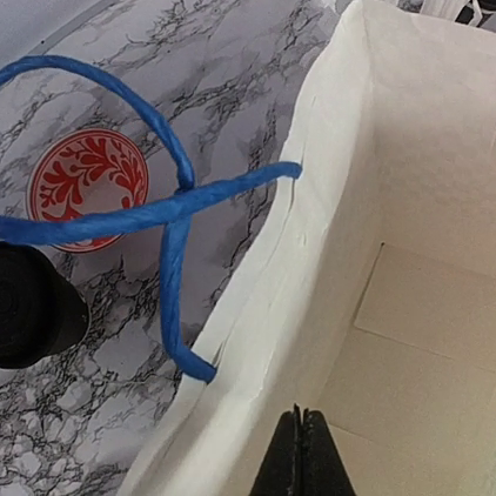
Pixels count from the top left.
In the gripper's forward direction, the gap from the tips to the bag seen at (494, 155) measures 171 mm.
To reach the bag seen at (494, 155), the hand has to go right.
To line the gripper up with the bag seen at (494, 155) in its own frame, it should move 126 mm right and 28 mm up.
